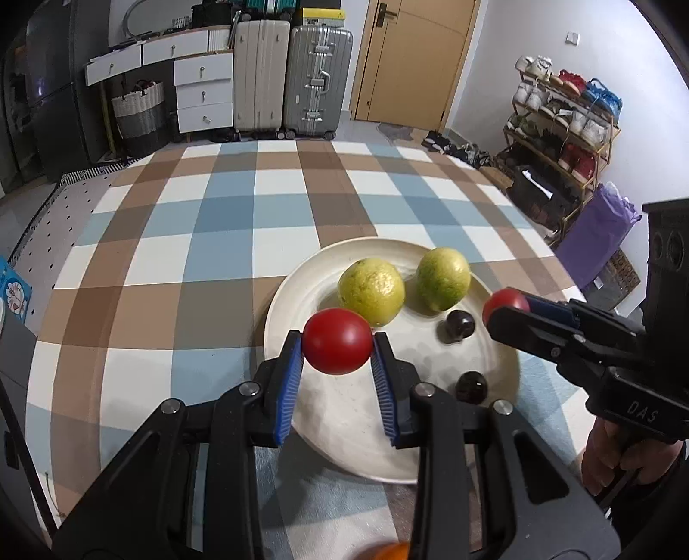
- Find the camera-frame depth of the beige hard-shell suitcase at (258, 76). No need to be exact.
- 112 cm
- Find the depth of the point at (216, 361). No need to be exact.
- 17 cm
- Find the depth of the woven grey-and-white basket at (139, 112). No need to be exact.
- 101 cm
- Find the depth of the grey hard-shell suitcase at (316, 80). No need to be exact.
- 121 cm
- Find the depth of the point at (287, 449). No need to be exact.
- 14 cm
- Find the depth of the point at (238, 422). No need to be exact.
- 6 cm
